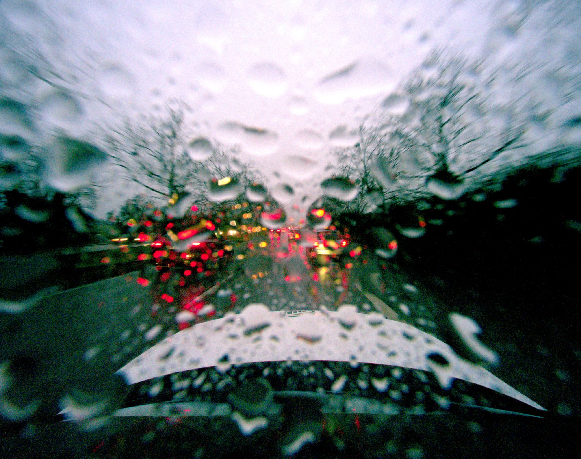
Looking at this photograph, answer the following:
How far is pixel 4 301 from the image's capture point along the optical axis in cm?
462

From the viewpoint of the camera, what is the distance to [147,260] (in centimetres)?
649

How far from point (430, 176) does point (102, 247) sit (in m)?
23.5

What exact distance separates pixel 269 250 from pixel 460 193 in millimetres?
42236

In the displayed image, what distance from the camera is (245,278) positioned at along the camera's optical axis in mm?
6760

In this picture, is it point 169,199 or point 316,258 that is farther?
point 169,199

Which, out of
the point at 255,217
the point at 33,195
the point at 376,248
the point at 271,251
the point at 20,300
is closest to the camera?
the point at 20,300

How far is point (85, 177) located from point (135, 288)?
1106 cm

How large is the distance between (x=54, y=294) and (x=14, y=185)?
39051 millimetres

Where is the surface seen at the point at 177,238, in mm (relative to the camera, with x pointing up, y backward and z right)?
(-322, -6782, -3653)

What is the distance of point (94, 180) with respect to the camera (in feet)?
43.1

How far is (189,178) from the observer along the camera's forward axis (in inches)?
659

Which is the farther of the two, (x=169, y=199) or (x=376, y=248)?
(x=169, y=199)

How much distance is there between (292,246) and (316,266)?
15.8 metres

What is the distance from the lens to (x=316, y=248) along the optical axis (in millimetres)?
9462

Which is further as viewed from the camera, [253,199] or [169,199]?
[253,199]

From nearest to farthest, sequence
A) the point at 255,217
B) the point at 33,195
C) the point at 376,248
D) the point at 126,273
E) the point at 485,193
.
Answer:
1. the point at 126,273
2. the point at 485,193
3. the point at 376,248
4. the point at 33,195
5. the point at 255,217

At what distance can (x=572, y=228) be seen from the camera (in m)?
7.24

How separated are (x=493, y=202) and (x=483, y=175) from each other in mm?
1445

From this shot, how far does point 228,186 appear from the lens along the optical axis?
2934 centimetres

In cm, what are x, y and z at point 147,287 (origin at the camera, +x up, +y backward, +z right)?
(-165, -614, -415)

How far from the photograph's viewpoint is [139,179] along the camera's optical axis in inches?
649

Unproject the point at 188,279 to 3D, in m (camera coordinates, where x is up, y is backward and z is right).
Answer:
(-1.54, -6.68, -3.26)
